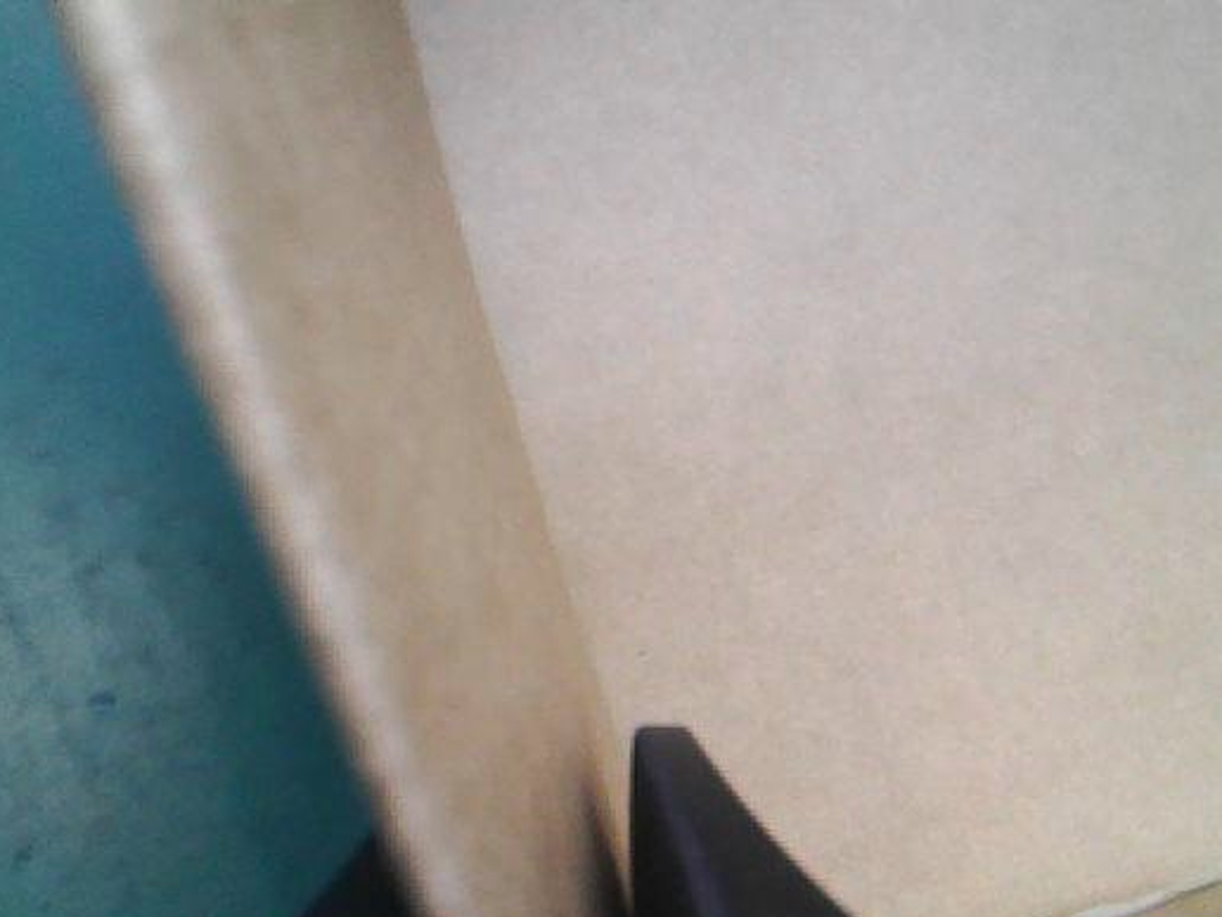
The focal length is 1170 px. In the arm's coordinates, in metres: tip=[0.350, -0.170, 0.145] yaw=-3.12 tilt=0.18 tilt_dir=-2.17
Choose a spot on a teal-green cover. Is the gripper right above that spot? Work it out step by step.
Teal-green cover: pixel (15, 593)
Where the gripper would land: (519, 643)
Error right in the picture ≈ -0.072 m
Error up in the picture ≈ 0.012 m
Picture right, in the arm's axes = (cos(yaw), sin(yaw)) = (cos(-3.12), sin(-3.12)) = (-1.000, -0.022)
Picture up, in the arm's axes = (-sin(yaw), cos(yaw)) = (0.022, -1.000)
Move = error right × picture right + error up × picture up = -0.072 × (-1.000, -0.022) + 0.012 × (0.022, -1.000) = (0.072, -0.010) m
New position = tip + move = (0.350, -0.170) + (0.072, -0.010) = (0.422, -0.180) m
Length of the move = √(0.072² + (-0.010)²) = 0.073 m
Lined up (within 0.02 m)? 0.073 ≥ 0.02, so no
